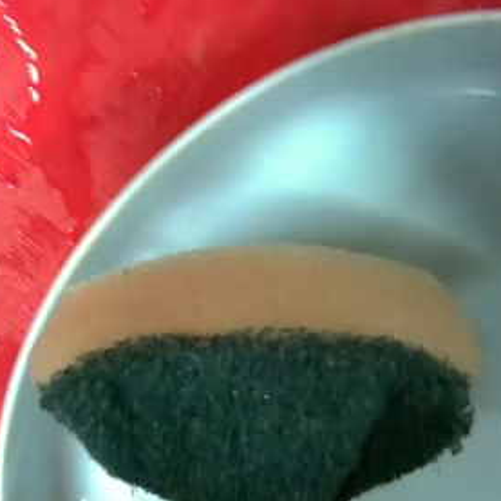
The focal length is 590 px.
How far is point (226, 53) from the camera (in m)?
0.106
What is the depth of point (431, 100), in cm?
10.6
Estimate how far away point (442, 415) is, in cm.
6.8
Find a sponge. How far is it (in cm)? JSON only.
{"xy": [254, 371], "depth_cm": 6.7}
